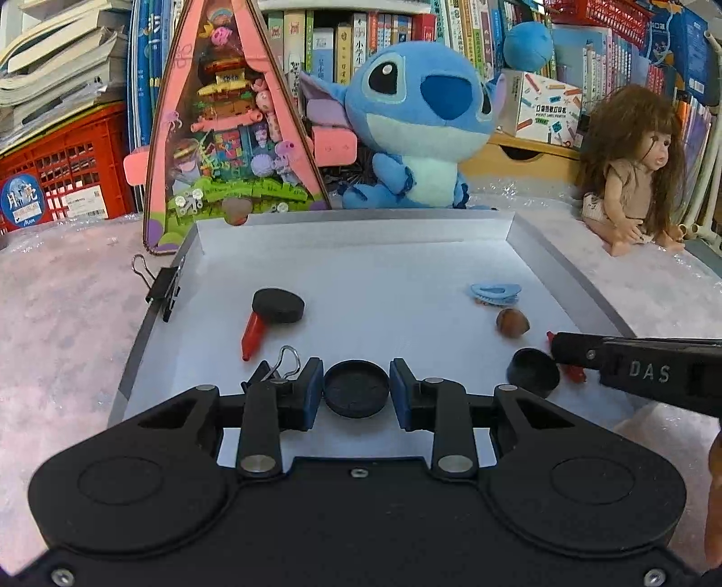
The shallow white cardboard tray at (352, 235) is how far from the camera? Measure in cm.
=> Looks like 28.4 cm.
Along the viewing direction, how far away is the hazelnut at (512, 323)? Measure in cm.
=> About 20.7 cm.
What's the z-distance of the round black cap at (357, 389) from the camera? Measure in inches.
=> 6.5 in, roughly.
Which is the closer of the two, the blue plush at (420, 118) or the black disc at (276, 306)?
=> The black disc is the nearer one.
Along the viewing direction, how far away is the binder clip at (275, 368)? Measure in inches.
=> Looks like 7.0 in.
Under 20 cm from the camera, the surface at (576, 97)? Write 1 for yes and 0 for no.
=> 0
